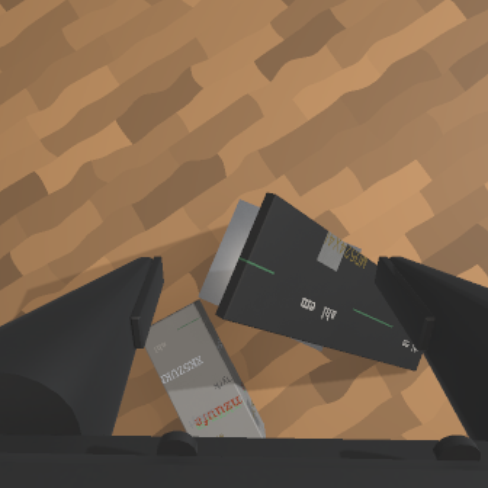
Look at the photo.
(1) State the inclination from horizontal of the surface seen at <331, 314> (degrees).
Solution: About 47°
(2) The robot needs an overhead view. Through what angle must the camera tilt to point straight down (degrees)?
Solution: About 4°
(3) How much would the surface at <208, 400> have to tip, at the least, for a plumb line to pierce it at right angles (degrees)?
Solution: About 0°
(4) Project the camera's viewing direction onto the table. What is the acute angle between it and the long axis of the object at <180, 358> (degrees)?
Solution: About 31°
